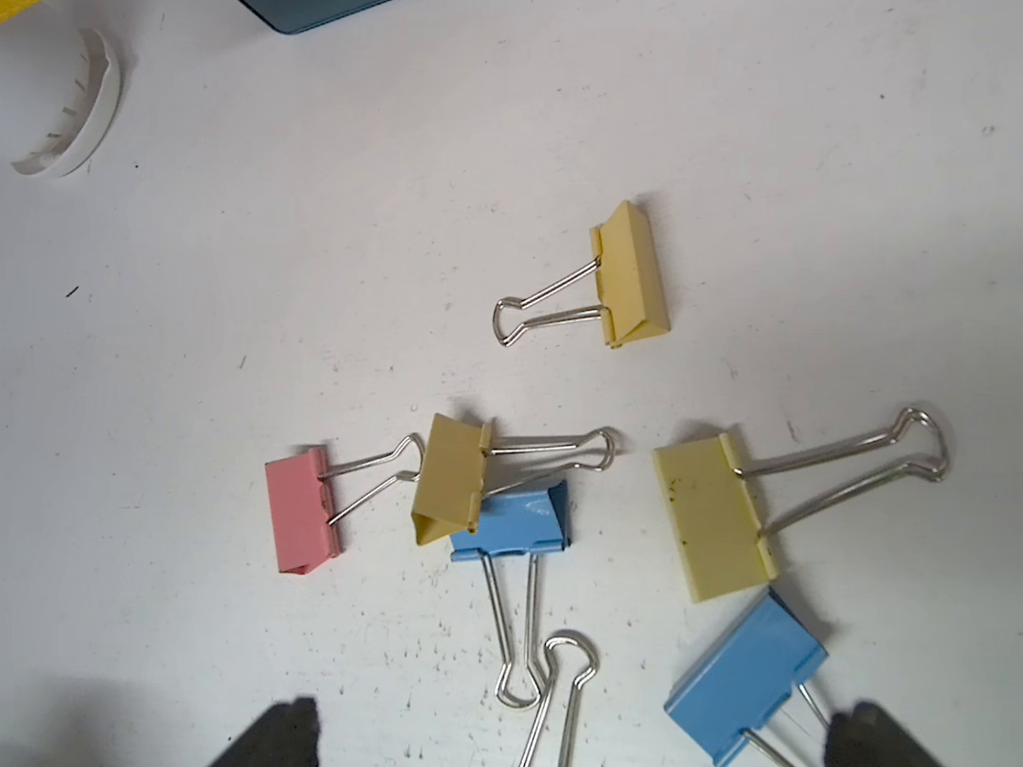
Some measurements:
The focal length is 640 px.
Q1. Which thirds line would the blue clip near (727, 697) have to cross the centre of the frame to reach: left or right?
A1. Left

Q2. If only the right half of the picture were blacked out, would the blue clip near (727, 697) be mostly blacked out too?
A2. Yes

